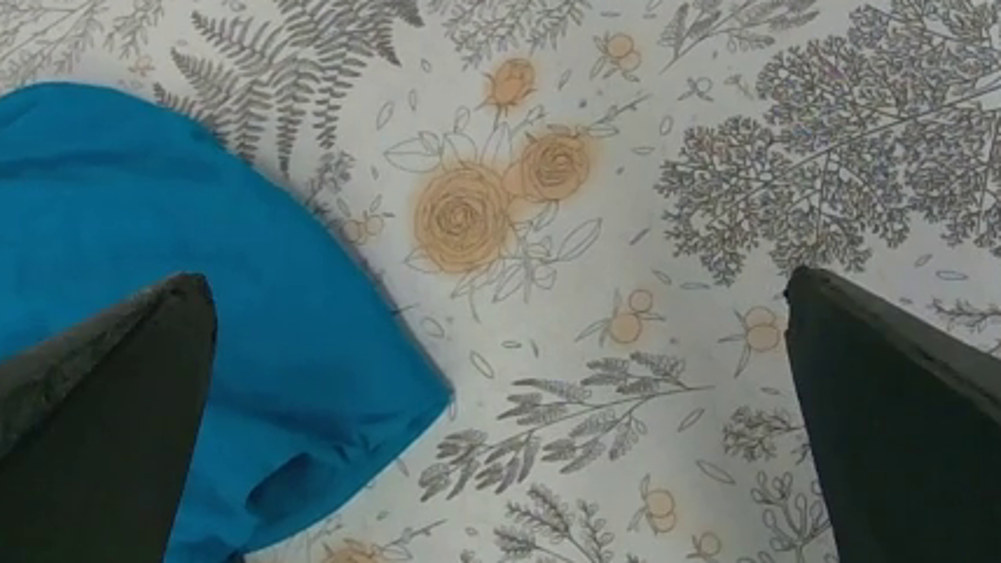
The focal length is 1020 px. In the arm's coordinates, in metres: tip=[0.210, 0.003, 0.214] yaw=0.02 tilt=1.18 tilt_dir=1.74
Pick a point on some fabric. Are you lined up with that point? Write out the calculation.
Fabric: pixel (68, 199)
Going straight down, the gripper lands at: (730, 381)
Offset right in the image ≈ -0.252 m
Offset up in the image ≈ 0.077 m
Image right, in the arm's axes = (cos(yaw), sin(yaw)) = (cos(0.02), sin(0.02)) = (1.000, 0.020)
Image up, in the arm's axes = (-sin(yaw), cos(yaw)) = (-0.020, 1.000)
Move = offset right * image right + offset up * image up = -0.252 * (1.000, 0.020) + 0.077 * (-0.020, 1.000) = (-0.254, 0.072) m
Goal = tip + move = (0.210, 0.003) + (-0.254, 0.072) = (-0.044, 0.075) m
Length of the move = sqrt((-0.254)^2 + 0.072^2) = 0.264 m
Lined up (within 0.02 m)? 0.264 >= 0.02, so no
